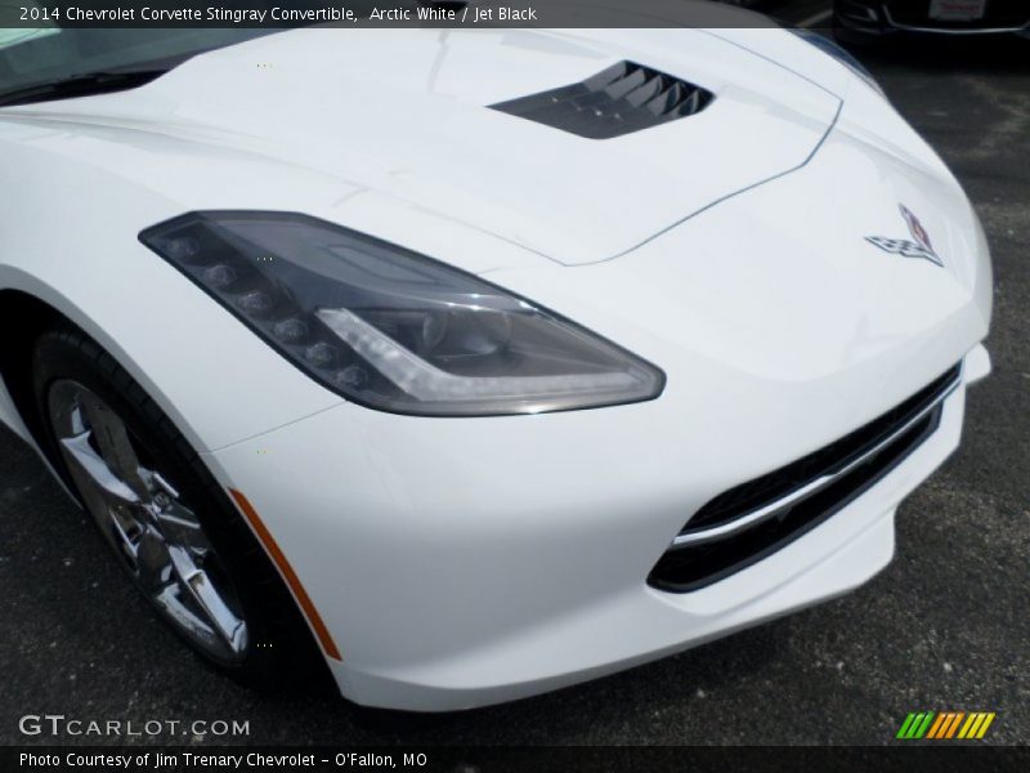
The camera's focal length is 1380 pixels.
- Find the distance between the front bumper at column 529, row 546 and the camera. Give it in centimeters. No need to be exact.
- 178 cm, roughly.
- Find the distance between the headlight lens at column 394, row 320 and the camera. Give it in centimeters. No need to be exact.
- 188 cm, roughly.
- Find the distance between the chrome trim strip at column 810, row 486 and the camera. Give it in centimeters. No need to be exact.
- 196 cm, roughly.
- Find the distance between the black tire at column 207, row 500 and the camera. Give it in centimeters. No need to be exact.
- 191 cm, roughly.
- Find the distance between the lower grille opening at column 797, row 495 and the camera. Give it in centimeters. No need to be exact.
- 195 cm, roughly.
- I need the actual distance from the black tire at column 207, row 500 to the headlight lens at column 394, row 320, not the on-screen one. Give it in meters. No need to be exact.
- It comes to 0.36 m.
